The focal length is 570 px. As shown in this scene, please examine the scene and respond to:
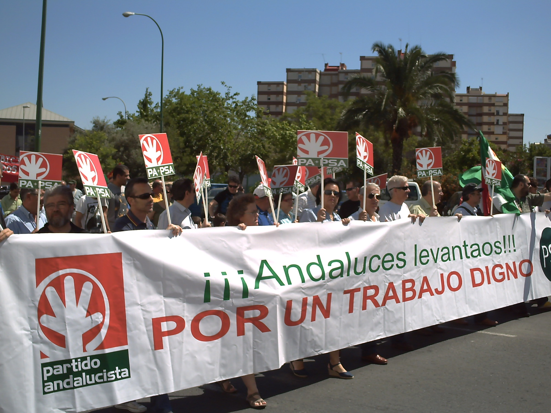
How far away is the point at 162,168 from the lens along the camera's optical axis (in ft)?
15.6

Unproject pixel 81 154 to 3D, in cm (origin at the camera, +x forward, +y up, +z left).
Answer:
(433, 40, 148)

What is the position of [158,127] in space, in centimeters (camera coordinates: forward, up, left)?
(4156, 580, 856)

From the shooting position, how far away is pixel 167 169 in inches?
191

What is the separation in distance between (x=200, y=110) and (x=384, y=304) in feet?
116

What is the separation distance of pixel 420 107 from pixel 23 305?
1023 inches

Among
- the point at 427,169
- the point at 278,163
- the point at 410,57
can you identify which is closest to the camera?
the point at 427,169

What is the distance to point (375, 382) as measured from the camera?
4.92m

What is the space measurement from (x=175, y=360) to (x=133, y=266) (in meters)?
0.74

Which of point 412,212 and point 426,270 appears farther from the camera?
point 412,212

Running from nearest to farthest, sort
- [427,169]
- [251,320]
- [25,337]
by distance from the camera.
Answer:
[25,337] → [251,320] → [427,169]

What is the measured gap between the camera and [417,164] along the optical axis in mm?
8758

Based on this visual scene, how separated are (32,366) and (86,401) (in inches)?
16.2

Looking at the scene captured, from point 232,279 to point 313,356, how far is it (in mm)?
1374

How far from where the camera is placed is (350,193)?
364 inches

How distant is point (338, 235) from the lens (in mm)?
5191

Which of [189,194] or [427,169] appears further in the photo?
[427,169]

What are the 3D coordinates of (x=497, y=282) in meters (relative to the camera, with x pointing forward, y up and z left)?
(6.98, -0.94, -2.74)

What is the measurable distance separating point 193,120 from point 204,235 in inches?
1412

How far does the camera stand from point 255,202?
15.8 feet

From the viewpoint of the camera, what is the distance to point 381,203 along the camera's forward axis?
15867 mm

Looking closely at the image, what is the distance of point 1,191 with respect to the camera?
80.9 feet

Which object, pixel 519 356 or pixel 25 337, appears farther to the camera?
pixel 519 356
